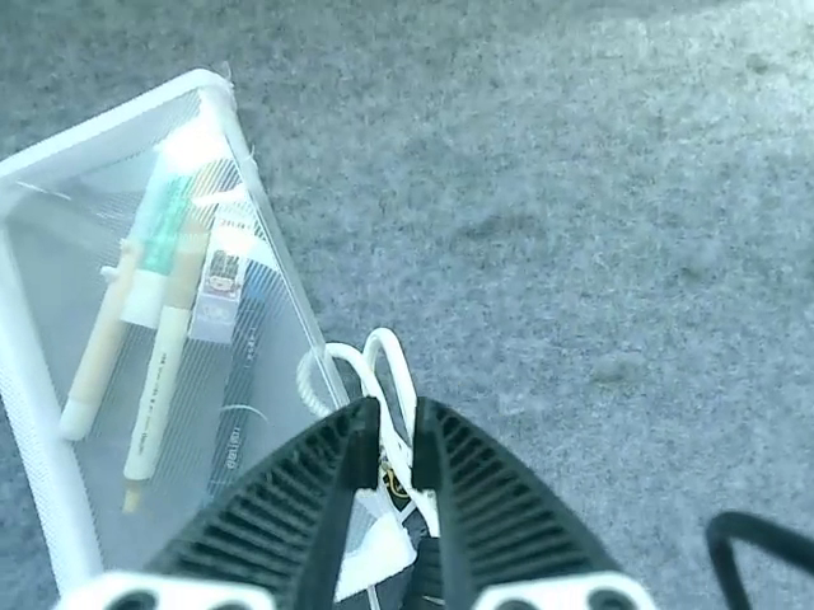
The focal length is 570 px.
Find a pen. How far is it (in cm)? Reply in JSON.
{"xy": [171, 336], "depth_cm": 23.8}
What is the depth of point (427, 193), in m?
0.248
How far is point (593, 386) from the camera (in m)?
0.224
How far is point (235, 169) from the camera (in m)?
0.255
